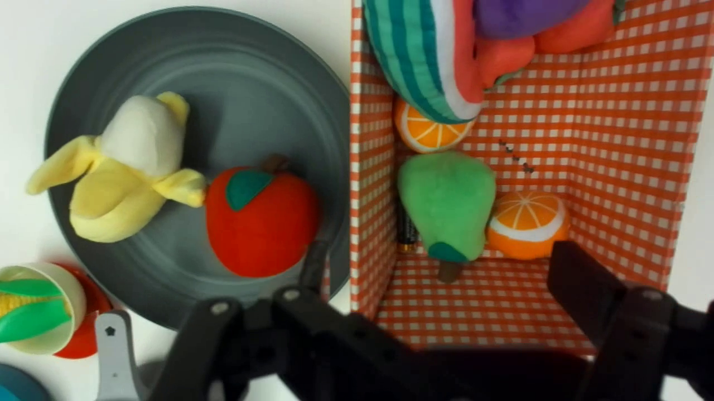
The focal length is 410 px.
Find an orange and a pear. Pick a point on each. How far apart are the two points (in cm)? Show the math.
Orange: at (527, 229), depth: about 27.6 cm
Pear: at (446, 201), depth: about 26.7 cm
Offset in the image plane: about 6.0 cm
Depth offset = 27.6 - 26.7 = 0.9 cm
Distance = sqrt(offset in the image plane^2 + depth offset^2) = sqrt(6.0^2 + 0.9^2) = 6.1 cm
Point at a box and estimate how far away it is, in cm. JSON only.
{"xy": [371, 201], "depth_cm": 25.6}
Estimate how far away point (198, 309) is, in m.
0.107
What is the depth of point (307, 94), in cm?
30.9
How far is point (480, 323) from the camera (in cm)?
27.6
